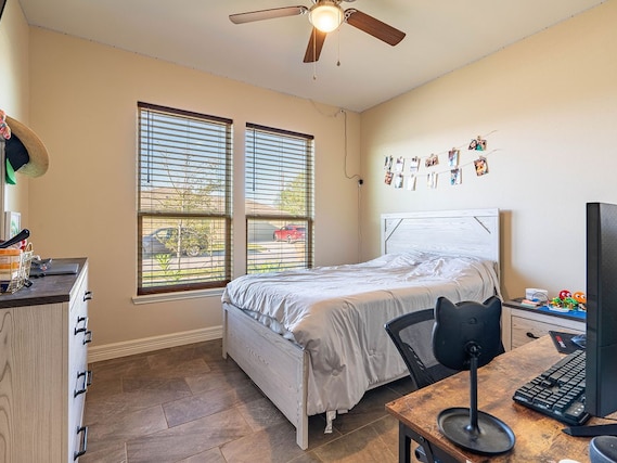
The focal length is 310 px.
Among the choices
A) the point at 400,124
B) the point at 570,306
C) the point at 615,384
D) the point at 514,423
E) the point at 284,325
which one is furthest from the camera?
the point at 400,124

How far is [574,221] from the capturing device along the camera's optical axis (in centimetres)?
232

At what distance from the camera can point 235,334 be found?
259 centimetres

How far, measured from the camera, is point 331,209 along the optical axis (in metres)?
4.20

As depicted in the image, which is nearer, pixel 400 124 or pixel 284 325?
pixel 284 325

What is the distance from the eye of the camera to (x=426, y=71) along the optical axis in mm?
3229

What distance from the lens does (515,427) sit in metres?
0.68

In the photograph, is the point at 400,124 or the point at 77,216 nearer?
the point at 77,216

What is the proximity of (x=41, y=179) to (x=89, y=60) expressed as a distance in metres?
1.13

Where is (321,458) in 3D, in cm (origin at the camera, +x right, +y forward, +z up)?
(7, 162, -118)

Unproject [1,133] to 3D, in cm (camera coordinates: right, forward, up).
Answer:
(-135, 144, 43)

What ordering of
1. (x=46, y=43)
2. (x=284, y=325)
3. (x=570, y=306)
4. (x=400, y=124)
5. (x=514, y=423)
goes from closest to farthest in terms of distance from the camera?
(x=514, y=423), (x=284, y=325), (x=570, y=306), (x=46, y=43), (x=400, y=124)

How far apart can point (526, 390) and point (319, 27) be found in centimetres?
221

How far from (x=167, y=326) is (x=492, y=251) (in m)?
3.20

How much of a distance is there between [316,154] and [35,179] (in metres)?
2.79

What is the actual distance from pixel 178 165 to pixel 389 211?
8.23 feet

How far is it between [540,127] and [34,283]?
3445mm

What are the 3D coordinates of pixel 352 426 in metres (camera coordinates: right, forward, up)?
(0.27, 1.87, -1.17)

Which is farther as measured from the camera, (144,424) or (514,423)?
(144,424)

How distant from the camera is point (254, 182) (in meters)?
3.65

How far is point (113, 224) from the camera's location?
2.96m

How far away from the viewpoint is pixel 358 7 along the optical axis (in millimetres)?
2330

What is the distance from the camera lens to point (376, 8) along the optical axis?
2.32 meters
